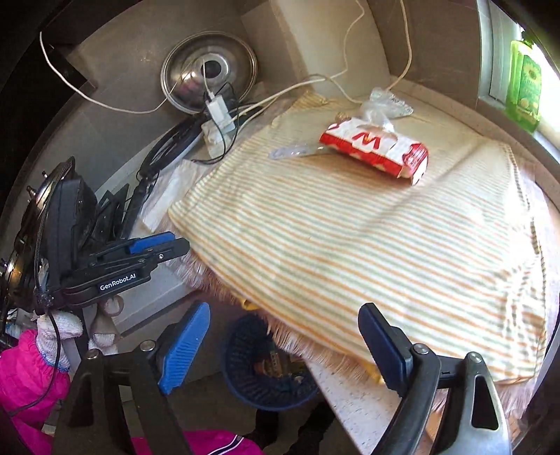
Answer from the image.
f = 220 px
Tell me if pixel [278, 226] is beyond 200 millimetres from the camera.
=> Yes
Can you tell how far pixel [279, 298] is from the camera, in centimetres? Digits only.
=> 22.6
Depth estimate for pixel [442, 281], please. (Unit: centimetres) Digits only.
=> 16.9
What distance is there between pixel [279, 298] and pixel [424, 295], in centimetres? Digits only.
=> 15.1
